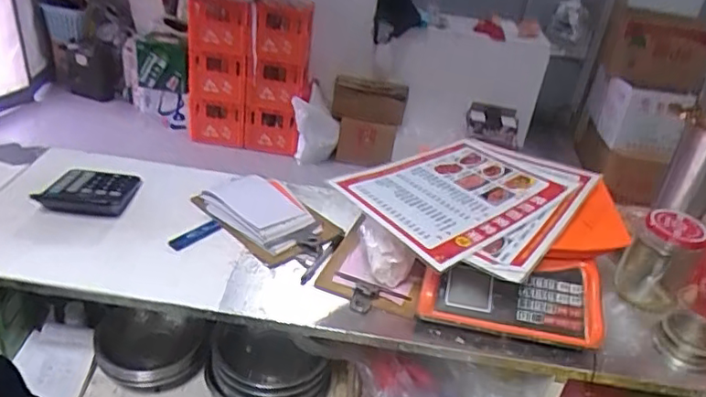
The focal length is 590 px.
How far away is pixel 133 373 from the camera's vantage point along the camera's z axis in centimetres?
93.1

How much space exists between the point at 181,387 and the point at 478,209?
1.850ft

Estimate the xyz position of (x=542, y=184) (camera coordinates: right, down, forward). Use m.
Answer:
(0.277, -0.021, 0.865)

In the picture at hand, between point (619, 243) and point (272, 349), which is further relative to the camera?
point (272, 349)

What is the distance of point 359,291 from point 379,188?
141mm

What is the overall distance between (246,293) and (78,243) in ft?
0.84

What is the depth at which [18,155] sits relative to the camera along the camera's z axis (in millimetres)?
1019

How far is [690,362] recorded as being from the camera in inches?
31.34

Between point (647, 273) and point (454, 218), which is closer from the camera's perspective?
point (454, 218)

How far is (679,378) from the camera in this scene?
76.6 cm

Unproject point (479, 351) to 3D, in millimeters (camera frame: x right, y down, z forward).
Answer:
(162, 196, 757)

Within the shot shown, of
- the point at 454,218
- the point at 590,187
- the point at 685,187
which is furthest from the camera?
the point at 685,187

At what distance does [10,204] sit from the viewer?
0.85 metres

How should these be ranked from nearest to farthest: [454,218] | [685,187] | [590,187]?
[454,218], [590,187], [685,187]

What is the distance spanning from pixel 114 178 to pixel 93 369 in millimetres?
308

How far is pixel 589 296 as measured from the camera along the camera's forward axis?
30.78 inches

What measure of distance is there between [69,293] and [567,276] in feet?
2.14

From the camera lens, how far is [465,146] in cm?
93.3

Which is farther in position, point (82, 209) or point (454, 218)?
point (82, 209)

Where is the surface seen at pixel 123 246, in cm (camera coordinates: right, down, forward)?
(-32.7, 6.8, 84.6)

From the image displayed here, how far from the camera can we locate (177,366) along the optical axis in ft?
3.14

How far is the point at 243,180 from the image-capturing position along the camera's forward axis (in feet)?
3.33

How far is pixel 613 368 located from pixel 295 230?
473mm
